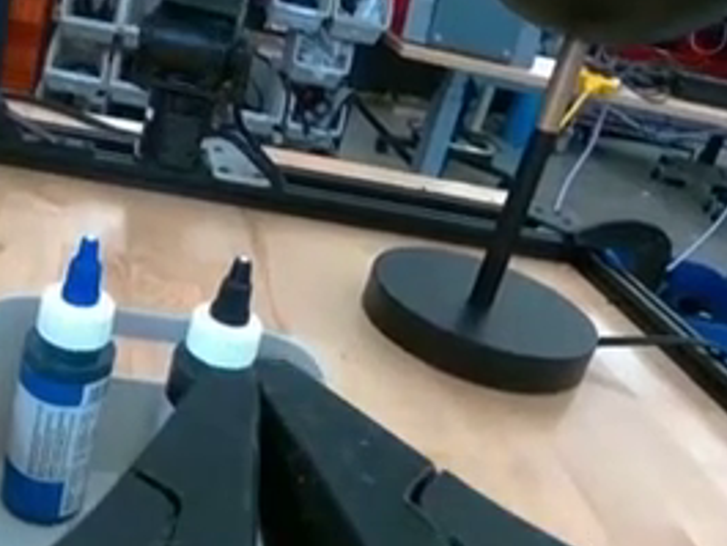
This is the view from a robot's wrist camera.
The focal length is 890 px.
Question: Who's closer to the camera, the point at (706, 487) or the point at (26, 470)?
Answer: the point at (26, 470)

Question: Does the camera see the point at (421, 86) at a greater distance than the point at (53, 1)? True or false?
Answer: true

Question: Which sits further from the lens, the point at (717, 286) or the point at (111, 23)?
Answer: the point at (717, 286)

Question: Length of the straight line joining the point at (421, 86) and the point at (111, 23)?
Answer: approximately 1.0 m

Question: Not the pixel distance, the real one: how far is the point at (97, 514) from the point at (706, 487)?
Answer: approximately 0.5 m

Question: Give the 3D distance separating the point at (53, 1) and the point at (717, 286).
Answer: approximately 2.1 m

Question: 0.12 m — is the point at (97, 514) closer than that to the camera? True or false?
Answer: true

